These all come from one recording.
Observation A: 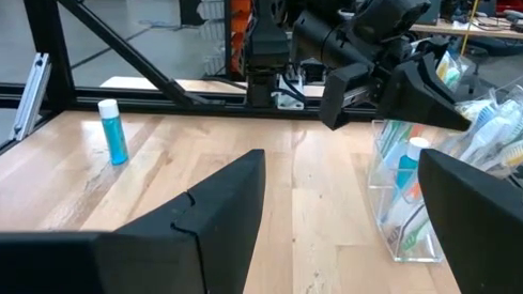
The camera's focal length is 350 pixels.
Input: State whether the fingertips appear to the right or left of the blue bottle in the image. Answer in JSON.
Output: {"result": "right"}
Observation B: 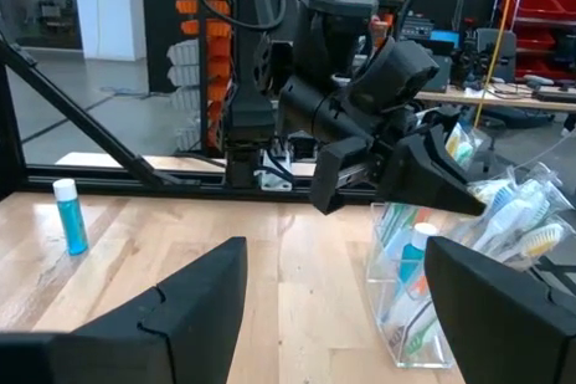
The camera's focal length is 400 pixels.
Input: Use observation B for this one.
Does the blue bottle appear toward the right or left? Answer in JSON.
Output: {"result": "left"}
